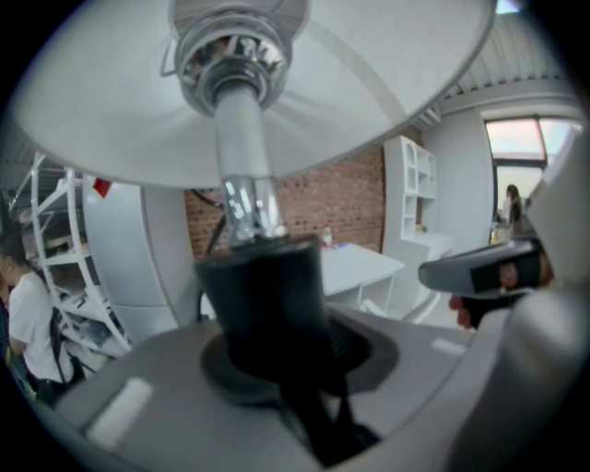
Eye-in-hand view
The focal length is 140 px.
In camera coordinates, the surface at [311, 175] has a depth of 1.23 meters.
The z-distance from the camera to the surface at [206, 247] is 1.08 meters.
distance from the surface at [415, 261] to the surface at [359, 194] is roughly 0.94 meters
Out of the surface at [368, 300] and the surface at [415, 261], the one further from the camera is the surface at [415, 261].
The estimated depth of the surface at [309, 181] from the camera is 1.23 meters.
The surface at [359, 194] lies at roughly 1.43 meters from the camera.
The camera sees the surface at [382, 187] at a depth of 1.51 meters.
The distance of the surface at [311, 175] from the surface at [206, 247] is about 1.14 meters.
